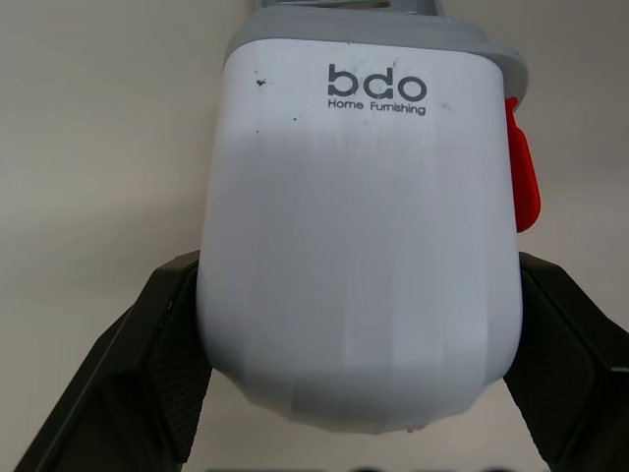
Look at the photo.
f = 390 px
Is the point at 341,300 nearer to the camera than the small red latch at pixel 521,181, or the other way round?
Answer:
point at 341,300
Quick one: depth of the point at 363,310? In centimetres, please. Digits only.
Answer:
6.3
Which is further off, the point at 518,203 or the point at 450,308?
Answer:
point at 518,203
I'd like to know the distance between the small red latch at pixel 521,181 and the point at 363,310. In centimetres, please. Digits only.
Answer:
4.9
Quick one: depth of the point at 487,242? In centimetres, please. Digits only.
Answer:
6.9
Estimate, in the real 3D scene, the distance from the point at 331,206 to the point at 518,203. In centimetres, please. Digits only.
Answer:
4.5
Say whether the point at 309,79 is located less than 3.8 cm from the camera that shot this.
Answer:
No
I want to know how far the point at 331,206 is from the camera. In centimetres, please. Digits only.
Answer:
6.8
